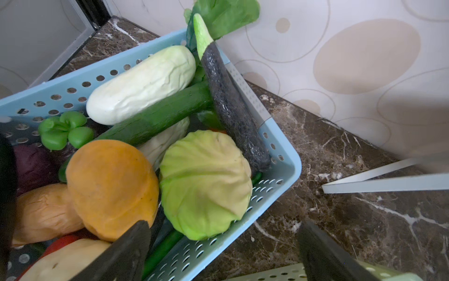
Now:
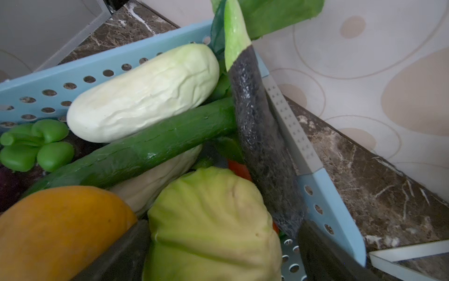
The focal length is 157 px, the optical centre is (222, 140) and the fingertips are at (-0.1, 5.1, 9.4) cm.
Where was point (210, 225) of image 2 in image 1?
[207, 158]
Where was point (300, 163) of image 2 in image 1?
[257, 117]
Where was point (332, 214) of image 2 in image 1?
[281, 147]
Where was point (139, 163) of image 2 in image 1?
[148, 129]
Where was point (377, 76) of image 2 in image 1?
[306, 57]
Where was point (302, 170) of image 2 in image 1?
[259, 122]
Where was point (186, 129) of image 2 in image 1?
[177, 103]
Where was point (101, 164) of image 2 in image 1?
[121, 132]
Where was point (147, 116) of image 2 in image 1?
[149, 98]
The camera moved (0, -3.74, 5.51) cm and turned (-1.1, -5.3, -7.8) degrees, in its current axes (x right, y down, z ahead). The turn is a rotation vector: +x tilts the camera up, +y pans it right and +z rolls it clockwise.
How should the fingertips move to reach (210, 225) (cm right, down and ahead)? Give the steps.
In image 1: (207, 158)
Lens distortion: small
Corrected for the turn = (207, 158) rotated by (1.1, 5.3, 7.8) degrees = (219, 154)
Shift in y = 154 - 225 = -71 px
Pixels from centre = 154 - 140 = 14 px
Depth = (focal length * move down - pixels from centre * move ahead) / shift = (157 * (-3.74) - 14 * 5.51) / (-71) = (-587.18 - 77.14) / (-71) = -664.32 / (-71) = 9.4 cm
Right of the camera ≈ -0.7 cm
Down from the camera ≈ 4.7 cm
Offset = (right, down, depth) - fingertips = (-0.7, 4.7, 9.4) - (-0.1, 5.1, 9.4) = (-0.6, -0.4, 0.0) cm
Is that point where the fingertips would close? yes
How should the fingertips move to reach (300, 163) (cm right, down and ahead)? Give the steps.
In image 1: (257, 117)
Lens distortion: small, but non-square pixels can throw off triangulation
Depth by eye ≈ 12.0 cm
Right of the camera ≈ 5.9 cm
Down from the camera ≈ 1.6 cm
Offset = (right, down, depth) - fingertips = (5.9, 1.6, 12.0) - (-0.1, 5.1, 9.4) = (6.0, -3.5, 2.6) cm
Is that point where the fingertips would close? no
